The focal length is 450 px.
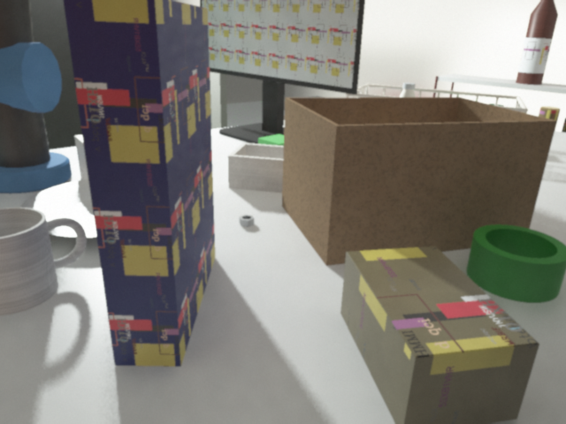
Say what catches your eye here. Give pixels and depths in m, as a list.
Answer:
- box (147,166): 0.314 m
- bin (256,168): 0.772 m

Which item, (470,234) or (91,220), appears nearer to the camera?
(470,234)

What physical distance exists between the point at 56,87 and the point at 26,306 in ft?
1.50

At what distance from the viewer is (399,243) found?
56.3cm

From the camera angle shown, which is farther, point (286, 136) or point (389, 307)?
point (286, 136)

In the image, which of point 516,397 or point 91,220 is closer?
point 516,397

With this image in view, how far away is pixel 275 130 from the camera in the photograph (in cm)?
115.4

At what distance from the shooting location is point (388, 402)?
338mm

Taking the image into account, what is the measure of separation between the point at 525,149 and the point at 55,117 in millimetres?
1990

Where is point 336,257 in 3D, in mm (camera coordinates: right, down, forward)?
(65, 55, 545)

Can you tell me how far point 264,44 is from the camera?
1092 millimetres

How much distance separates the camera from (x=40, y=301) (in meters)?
0.46

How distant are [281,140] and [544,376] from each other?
622 millimetres

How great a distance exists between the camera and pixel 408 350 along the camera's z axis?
30.1 centimetres

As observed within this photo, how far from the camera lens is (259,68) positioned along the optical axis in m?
1.12

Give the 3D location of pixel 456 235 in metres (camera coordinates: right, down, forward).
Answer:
(0.228, 0.031, 0.584)

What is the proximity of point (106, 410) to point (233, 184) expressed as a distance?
1.627 feet

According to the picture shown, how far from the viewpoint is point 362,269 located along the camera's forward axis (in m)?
0.40
